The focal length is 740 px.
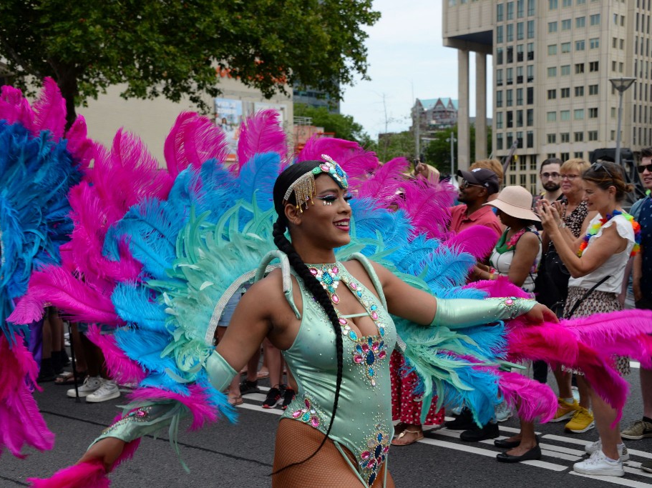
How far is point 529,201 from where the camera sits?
520 cm

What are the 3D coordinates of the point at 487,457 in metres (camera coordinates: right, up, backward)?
(1.09, -1.45, -5.03)

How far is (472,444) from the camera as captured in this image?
535 centimetres

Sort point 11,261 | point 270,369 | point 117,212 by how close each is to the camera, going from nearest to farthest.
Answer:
point 117,212 < point 11,261 < point 270,369

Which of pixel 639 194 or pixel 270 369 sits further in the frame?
pixel 639 194

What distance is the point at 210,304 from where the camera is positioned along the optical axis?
2.78 m

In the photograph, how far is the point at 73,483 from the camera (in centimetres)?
230

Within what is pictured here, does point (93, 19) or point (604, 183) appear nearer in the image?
point (604, 183)

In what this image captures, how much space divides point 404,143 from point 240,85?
34.6ft

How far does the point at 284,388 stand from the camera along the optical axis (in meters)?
6.59

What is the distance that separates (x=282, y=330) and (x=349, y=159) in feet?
3.47

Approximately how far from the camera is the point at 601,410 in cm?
450

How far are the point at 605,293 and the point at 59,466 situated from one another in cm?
378

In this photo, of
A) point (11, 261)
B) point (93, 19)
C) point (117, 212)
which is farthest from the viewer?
point (93, 19)

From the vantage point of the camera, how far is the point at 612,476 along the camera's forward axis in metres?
4.60

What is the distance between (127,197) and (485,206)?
328 centimetres

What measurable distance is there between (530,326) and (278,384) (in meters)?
3.75

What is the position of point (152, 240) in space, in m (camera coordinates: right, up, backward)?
(-0.66, 0.01, -2.82)

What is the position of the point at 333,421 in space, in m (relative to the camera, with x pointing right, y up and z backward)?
(0.03, -0.61, -2.53)

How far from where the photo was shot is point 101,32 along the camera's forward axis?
13.1 metres

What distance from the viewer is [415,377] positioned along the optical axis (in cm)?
311

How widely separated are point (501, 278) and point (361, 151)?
0.83 meters

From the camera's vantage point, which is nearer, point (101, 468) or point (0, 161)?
point (101, 468)
